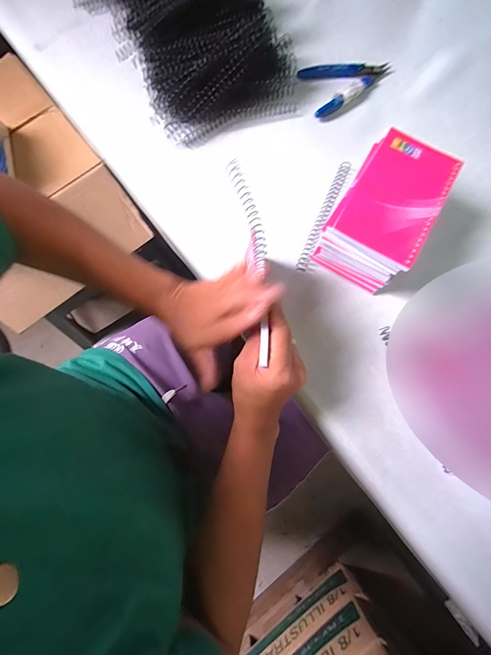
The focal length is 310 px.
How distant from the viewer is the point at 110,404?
11.68 inches

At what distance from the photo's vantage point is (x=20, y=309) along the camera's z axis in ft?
1.702

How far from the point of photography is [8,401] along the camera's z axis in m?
0.208

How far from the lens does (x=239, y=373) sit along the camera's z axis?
0.288 meters

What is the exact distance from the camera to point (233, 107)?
1.259 feet

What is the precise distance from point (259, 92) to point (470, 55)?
299mm

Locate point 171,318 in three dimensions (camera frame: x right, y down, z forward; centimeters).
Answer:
(-7.9, -1.0, 33.1)

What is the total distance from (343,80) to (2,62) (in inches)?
23.63

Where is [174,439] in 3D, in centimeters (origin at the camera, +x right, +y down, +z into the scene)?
(-8.5, 13.3, 37.0)

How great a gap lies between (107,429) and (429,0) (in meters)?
0.691

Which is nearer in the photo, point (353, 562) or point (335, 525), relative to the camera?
point (353, 562)

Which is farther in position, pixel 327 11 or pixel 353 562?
pixel 353 562

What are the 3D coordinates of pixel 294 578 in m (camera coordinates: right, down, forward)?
(0.145, 0.747, 0.924)

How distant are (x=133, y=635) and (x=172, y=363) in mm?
302

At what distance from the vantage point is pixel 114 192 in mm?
541

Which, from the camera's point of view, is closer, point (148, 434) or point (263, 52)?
point (148, 434)

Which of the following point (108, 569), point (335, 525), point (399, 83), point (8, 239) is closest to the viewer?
point (108, 569)

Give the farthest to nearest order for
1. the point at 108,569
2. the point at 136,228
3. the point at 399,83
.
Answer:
1. the point at 136,228
2. the point at 399,83
3. the point at 108,569

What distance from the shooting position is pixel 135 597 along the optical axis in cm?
20.4

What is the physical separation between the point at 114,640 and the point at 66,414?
14.4cm

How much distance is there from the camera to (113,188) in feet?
1.768

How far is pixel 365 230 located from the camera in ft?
0.981

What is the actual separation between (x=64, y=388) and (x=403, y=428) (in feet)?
1.083
